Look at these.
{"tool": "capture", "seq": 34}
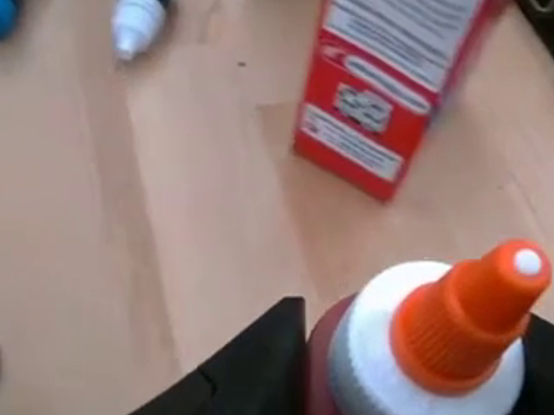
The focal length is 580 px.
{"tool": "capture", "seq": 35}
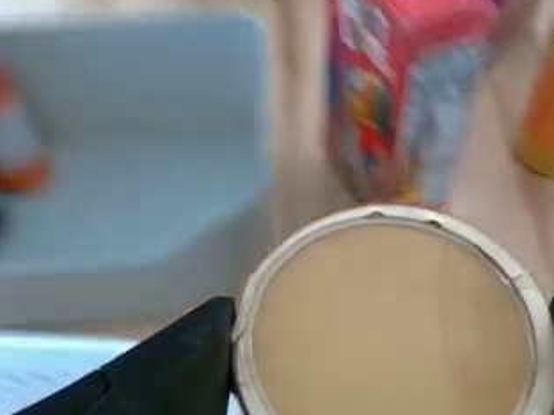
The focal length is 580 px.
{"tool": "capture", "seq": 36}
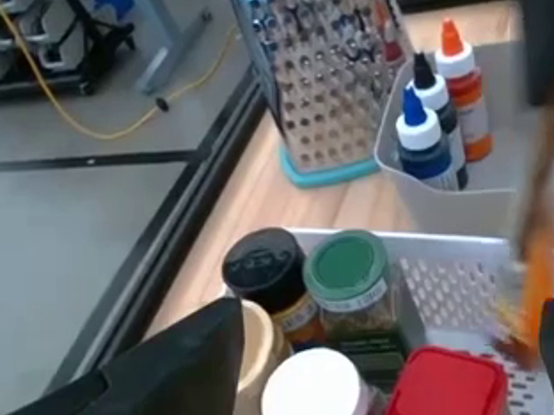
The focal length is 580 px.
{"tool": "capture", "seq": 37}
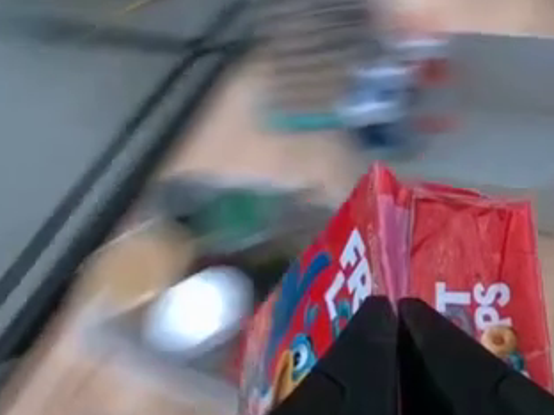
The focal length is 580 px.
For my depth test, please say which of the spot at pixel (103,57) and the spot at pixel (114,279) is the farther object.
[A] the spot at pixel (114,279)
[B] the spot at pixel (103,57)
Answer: B
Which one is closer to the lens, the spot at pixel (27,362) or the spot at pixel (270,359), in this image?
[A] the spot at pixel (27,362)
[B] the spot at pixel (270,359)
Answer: B
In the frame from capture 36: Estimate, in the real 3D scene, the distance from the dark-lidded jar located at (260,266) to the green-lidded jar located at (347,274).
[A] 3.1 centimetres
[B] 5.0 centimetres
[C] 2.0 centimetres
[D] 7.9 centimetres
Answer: B
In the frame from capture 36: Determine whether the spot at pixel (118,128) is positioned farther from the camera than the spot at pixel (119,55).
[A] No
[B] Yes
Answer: A
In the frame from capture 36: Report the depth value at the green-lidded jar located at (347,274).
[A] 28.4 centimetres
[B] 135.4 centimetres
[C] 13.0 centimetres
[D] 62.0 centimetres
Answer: A
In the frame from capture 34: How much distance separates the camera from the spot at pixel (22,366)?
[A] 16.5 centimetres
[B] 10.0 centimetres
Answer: A
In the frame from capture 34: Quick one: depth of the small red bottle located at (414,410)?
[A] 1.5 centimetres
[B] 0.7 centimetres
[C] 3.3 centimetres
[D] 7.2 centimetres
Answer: D
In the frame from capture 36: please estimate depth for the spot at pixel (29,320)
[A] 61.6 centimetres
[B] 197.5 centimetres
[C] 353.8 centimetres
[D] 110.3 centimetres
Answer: B
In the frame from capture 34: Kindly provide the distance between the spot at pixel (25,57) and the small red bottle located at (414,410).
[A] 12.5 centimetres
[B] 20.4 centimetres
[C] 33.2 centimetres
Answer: B
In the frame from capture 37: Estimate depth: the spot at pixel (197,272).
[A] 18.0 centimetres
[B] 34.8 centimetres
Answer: B
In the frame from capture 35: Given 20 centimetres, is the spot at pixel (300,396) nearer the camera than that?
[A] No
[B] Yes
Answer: B
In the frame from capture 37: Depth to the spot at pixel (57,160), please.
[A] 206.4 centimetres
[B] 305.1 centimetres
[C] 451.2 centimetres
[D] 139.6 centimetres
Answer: A
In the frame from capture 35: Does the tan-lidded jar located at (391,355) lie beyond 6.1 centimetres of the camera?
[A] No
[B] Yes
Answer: B
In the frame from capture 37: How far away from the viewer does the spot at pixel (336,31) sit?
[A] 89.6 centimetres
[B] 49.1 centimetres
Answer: B
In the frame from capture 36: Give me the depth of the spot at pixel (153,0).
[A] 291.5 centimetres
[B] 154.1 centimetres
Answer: A
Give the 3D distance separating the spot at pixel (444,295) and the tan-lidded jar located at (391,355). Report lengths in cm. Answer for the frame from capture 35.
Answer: 1.6 centimetres.
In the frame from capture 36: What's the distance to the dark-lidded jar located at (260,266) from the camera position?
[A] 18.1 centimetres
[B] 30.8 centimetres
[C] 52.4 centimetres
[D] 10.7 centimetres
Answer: B
